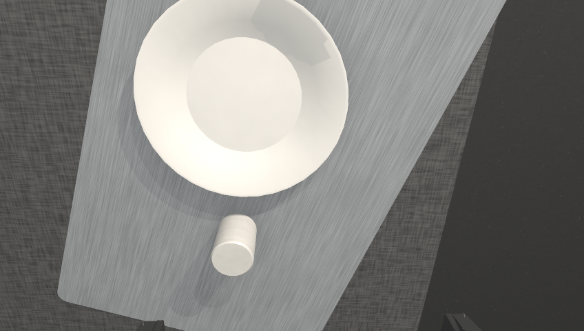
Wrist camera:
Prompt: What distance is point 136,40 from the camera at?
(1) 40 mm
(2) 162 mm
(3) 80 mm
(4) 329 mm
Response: 4

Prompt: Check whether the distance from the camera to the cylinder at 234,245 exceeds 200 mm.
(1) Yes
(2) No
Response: 1

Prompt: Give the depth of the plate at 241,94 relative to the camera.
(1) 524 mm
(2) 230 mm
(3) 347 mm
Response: 3

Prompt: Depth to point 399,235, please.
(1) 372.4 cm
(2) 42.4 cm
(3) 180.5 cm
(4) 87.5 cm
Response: 2

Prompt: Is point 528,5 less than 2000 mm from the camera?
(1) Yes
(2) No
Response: 1

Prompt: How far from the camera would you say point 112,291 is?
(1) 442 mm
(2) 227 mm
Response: 1

